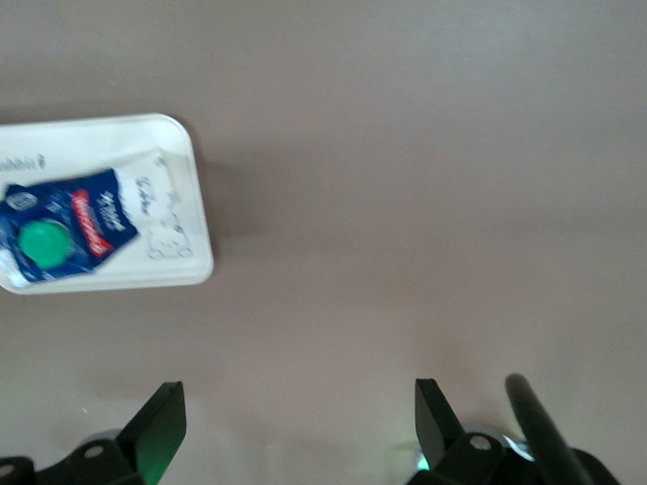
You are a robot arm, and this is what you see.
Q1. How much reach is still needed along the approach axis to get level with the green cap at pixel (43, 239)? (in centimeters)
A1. 14.3 centimeters forward.

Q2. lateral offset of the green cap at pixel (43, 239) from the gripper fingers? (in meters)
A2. Probably 0.205 meters left.

